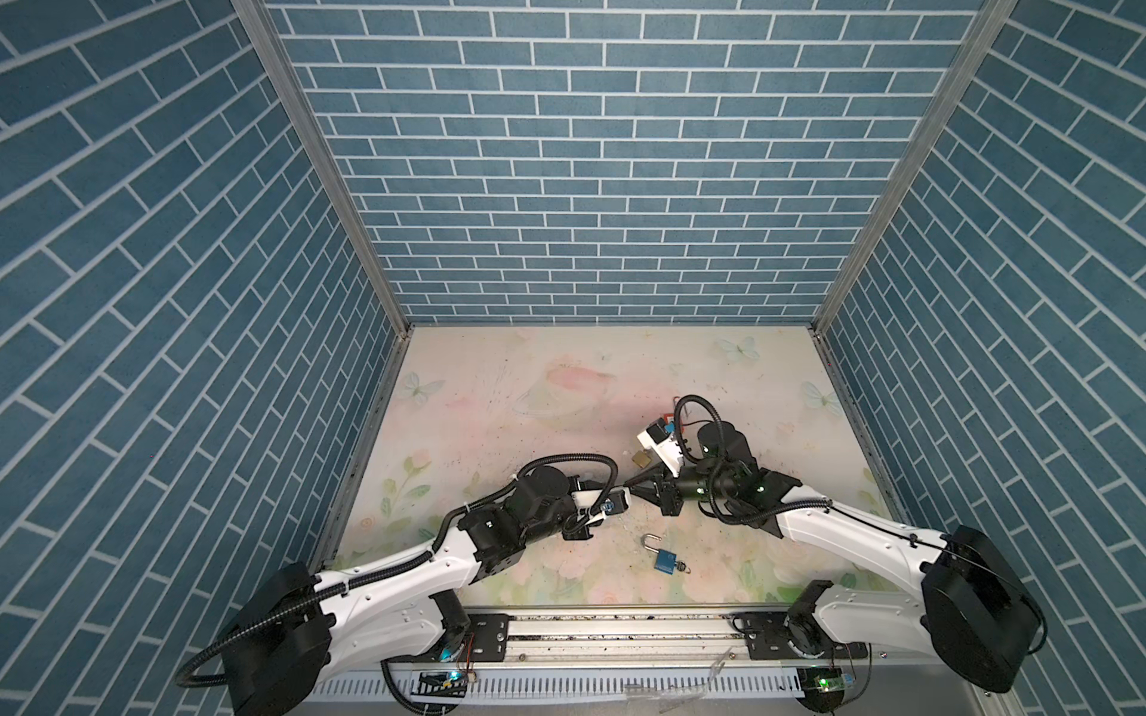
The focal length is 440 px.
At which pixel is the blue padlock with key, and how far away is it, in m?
(667, 562), 0.829 m
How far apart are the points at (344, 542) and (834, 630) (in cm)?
86.9
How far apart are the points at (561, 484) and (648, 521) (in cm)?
34.1
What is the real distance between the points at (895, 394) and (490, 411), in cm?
92.6
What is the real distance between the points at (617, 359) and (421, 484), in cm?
55.5
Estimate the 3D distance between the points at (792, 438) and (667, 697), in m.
0.588
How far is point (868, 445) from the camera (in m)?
1.058
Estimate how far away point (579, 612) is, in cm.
77.7
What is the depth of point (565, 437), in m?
1.014
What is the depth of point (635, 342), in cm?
121.1
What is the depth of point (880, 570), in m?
0.496
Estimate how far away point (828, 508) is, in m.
0.553
